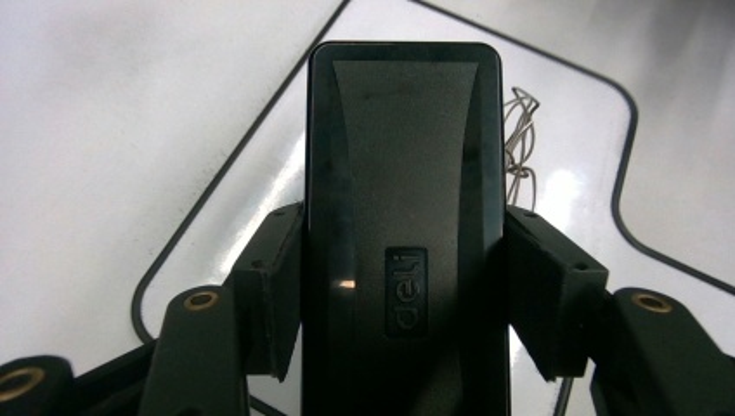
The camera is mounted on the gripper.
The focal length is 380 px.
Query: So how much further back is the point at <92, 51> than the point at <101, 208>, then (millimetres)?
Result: About 27 millimeters
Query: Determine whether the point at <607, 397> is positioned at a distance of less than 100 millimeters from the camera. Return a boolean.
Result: True
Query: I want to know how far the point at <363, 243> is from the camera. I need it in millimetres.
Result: About 81 millimeters
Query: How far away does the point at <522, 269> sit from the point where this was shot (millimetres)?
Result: About 76 millimeters
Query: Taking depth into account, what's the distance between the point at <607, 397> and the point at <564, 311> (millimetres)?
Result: About 14 millimeters
